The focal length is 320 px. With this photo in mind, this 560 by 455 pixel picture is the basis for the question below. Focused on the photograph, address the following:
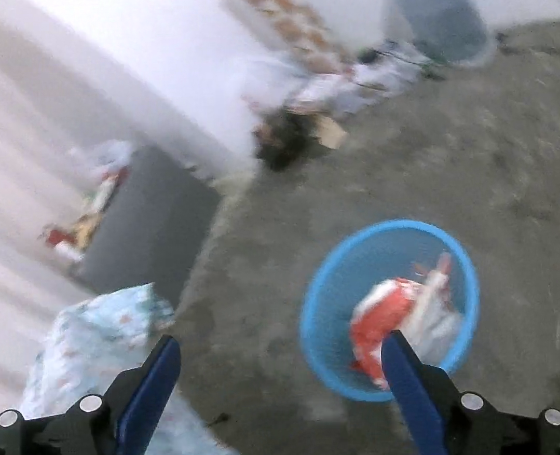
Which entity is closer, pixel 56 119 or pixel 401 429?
pixel 401 429

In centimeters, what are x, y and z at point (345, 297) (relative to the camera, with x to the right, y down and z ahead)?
(10.4, 10.9, 49.1)

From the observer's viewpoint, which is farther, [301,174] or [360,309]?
[301,174]

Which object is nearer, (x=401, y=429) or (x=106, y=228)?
(x=401, y=429)

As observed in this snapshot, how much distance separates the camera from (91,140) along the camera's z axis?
1.220 m

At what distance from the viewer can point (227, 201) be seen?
51.83 inches

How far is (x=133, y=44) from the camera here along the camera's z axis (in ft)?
3.075

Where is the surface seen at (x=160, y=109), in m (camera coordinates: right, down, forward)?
(-0.459, -0.464, 1.118)

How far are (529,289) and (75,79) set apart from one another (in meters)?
1.671

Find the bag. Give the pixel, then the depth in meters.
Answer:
(378,317), 0.410 meters

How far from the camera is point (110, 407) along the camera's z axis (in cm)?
6.9

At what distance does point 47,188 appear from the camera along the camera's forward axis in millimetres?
1083

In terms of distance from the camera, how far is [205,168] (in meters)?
1.391

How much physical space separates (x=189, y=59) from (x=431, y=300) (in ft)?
3.914

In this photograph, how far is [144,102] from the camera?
110.6 centimetres

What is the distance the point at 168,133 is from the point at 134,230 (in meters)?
0.451

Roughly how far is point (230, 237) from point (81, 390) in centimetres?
86.9

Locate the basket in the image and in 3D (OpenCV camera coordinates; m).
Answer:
(324,371), at (0.059, 0.188, 0.386)

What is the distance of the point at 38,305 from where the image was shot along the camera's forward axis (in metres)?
0.977
